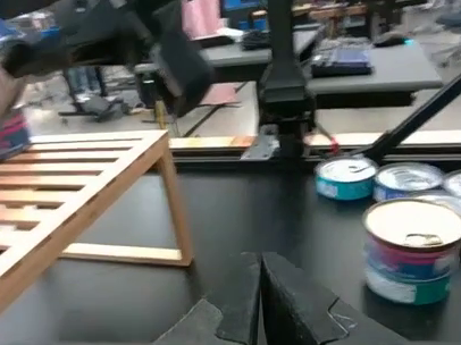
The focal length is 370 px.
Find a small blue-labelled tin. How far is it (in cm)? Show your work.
Position in the image: (344, 175)
Edges: (317, 181), (373, 177)
Apparent size = √((373 - 317)² + (181 - 177)²) = 56 px
Actual size ≈ 7.7 cm
Depth = focal length × actual size / apparent size = 370 × 7.7 / 56 = 50.9 cm
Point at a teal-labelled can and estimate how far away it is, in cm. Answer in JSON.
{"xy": [410, 292], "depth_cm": 34.1}
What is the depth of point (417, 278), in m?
0.332
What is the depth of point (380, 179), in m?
0.511
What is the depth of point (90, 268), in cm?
47.8
